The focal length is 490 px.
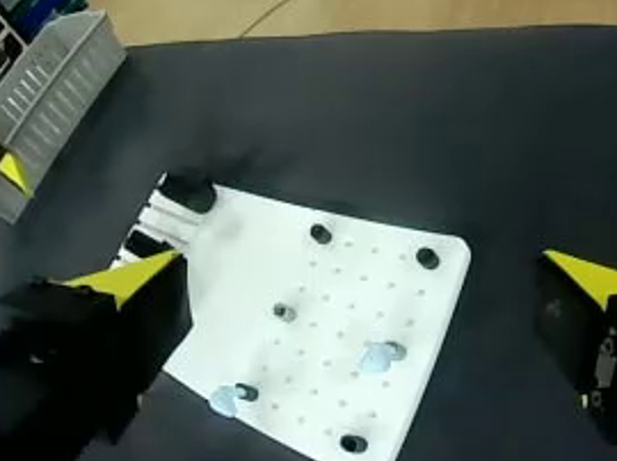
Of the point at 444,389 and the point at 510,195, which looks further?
the point at 510,195

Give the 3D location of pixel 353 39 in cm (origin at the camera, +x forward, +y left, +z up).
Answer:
(43.4, -4.1, 18.1)

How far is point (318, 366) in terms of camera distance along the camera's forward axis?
0.29m

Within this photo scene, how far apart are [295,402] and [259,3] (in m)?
2.14

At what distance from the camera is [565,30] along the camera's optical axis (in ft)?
1.03

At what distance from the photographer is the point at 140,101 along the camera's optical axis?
0.57m

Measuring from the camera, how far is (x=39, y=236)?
1.758 ft

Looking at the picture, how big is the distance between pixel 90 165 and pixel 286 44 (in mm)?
286

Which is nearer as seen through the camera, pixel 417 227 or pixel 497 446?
pixel 497 446

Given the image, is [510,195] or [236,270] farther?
[236,270]

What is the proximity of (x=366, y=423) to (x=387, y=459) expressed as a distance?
0.084 feet

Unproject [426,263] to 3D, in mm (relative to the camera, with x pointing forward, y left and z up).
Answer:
(281, -68, -21)

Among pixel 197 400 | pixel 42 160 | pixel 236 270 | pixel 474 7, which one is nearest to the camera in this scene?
pixel 197 400

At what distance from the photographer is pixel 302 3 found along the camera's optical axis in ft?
6.25

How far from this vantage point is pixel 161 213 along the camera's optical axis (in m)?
0.43

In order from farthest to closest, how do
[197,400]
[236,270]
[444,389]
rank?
1. [236,270]
2. [197,400]
3. [444,389]

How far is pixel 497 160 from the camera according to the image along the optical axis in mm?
299

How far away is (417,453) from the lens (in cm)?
24.6

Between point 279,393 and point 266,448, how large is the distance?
0.04 m

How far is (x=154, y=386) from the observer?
0.35 m

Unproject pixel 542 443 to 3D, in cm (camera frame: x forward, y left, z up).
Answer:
(21.5, -11.2, -12.0)

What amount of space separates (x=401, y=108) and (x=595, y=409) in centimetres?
31.7

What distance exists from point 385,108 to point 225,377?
23.9 cm
